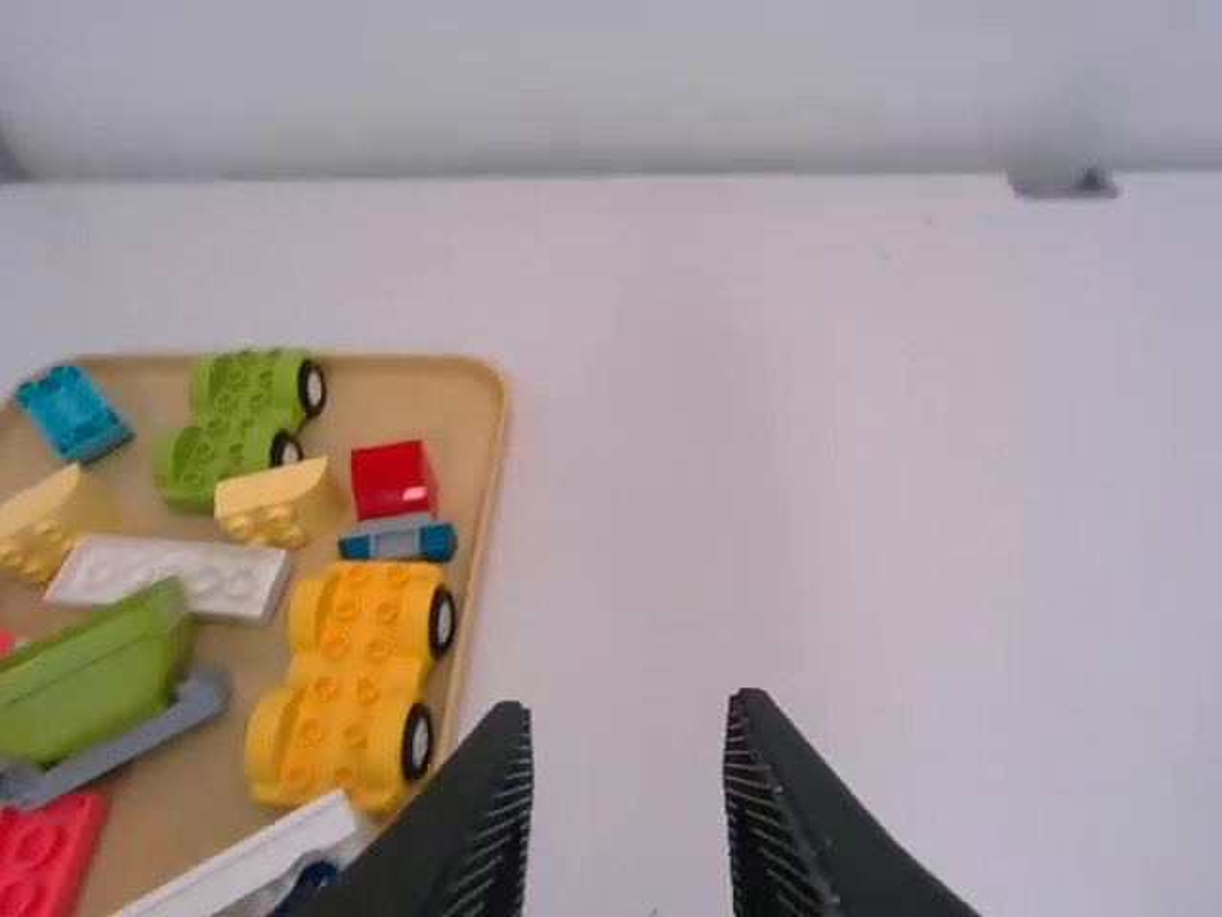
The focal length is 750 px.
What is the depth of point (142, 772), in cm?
28.0
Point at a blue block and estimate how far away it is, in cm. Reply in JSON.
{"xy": [71, 409], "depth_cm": 37.3}
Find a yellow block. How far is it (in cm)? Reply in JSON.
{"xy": [268, 507], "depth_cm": 31.6}
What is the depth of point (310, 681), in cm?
27.8
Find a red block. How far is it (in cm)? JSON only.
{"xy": [390, 476], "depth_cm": 33.3}
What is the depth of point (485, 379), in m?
0.40
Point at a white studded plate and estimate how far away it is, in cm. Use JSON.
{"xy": [224, 577], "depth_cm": 31.6}
